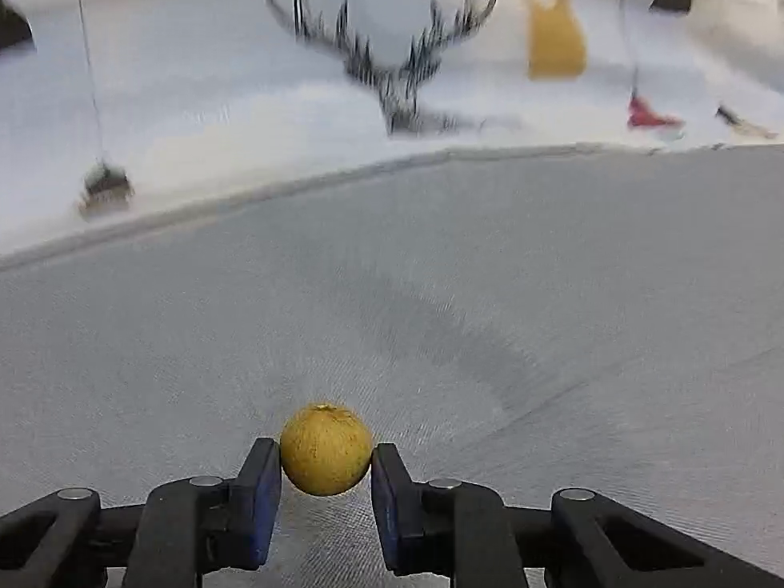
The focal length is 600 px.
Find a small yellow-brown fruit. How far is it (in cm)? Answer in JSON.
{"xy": [327, 448], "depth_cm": 13.2}
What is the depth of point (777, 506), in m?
0.171
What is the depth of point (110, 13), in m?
0.368
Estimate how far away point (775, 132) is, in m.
0.492
